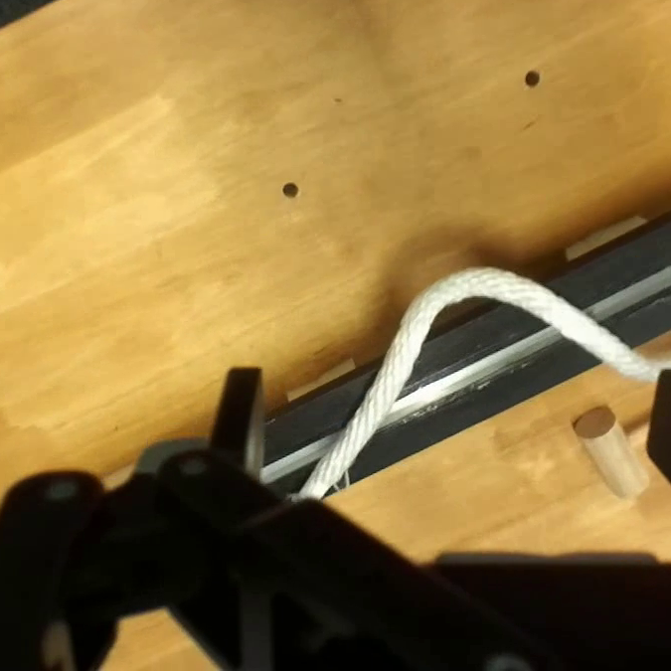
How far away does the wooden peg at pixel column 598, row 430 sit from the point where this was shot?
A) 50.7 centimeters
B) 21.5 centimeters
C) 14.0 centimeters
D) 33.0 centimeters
A
